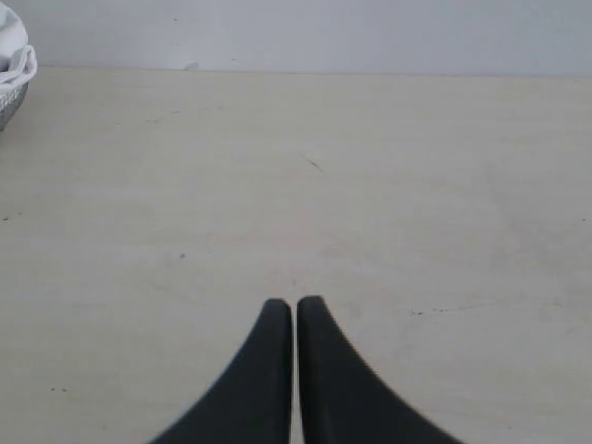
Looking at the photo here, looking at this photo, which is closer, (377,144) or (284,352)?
(284,352)

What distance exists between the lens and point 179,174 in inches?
19.09

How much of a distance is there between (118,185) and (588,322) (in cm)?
39.0

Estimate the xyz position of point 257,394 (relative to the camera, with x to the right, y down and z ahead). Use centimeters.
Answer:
(-0.6, 2.5, 7.6)

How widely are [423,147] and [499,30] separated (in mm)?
207

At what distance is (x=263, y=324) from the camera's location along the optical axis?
9.7cm

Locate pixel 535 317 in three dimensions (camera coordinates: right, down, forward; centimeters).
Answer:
(15.7, 6.3, 34.5)

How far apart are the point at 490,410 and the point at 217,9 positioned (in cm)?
53.3

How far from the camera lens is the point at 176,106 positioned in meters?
0.597

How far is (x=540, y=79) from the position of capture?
63.4 cm

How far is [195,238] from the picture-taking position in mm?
412

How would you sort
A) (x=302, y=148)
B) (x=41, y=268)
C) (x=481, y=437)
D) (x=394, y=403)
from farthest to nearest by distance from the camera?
(x=302, y=148), (x=41, y=268), (x=481, y=437), (x=394, y=403)

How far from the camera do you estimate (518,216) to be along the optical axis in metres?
0.425

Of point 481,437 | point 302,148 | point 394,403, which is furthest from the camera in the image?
point 302,148

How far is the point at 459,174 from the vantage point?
0.475 metres

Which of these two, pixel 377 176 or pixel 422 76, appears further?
pixel 422 76

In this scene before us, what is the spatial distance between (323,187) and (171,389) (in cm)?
22.4

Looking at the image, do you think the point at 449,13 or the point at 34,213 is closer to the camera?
the point at 34,213

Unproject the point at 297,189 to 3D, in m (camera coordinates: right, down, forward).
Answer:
(0.001, -0.030, 0.461)

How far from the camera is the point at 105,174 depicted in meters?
0.488

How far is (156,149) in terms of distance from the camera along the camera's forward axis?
522 millimetres

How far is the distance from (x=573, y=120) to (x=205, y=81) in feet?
1.414

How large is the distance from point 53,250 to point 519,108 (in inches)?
19.44
